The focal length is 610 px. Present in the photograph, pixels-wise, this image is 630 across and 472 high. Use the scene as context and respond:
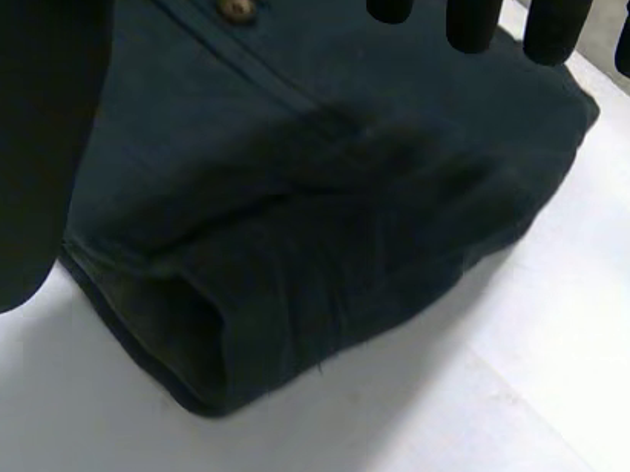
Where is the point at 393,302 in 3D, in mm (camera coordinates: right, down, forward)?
(26, 22, 201)

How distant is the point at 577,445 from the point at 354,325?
8.7cm

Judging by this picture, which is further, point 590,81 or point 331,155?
point 590,81

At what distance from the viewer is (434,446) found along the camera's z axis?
169 millimetres

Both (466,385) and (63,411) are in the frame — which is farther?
(466,385)

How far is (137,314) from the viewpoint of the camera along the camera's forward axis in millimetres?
158

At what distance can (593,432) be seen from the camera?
0.665ft

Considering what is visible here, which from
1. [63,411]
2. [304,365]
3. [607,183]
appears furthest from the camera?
[607,183]

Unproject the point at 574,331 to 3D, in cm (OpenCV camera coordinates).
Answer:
(10.7, 4.0, 24.1)

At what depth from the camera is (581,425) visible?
20.2 cm

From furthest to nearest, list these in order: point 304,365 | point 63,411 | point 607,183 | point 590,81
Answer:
point 590,81
point 607,183
point 304,365
point 63,411

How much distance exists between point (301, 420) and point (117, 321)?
0.177 feet

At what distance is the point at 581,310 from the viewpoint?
25.6 centimetres

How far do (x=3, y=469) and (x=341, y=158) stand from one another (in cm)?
15.2

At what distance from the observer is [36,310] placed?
0.496 ft

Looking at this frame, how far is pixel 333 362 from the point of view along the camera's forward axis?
175 millimetres

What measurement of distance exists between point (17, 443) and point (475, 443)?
12.2cm

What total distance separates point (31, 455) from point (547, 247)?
0.232 m

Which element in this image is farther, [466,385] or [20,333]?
[466,385]

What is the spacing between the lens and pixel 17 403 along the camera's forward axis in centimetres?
13.5

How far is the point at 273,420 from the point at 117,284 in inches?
2.15

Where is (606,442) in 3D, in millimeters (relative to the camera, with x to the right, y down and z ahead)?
(103, 73, 202)

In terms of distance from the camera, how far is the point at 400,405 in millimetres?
174
